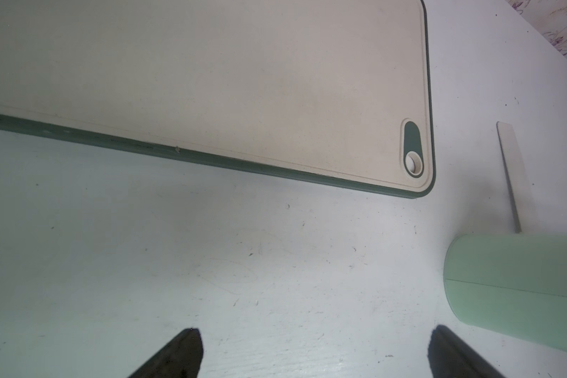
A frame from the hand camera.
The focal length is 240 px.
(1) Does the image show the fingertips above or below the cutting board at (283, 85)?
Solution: below
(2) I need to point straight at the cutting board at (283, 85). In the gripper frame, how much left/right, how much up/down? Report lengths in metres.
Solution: left: 0.031 metres; up: 0.080 metres
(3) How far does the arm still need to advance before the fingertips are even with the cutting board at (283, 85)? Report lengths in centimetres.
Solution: roughly 17.7 centimetres
